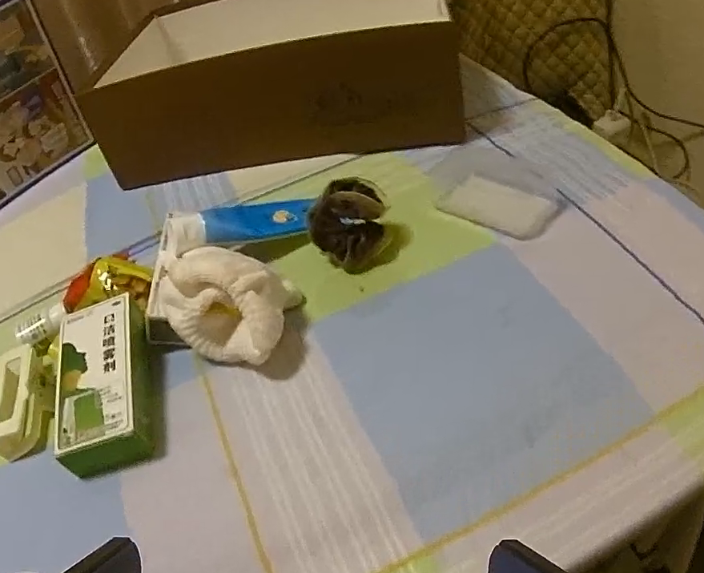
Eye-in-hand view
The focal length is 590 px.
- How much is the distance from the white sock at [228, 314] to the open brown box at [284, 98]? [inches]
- 9.0 inches
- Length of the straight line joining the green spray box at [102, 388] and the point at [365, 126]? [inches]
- 12.5 inches
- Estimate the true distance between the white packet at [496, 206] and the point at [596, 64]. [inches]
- 30.2 inches
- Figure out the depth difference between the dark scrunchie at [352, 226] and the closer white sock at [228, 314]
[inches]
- 2.2 inches
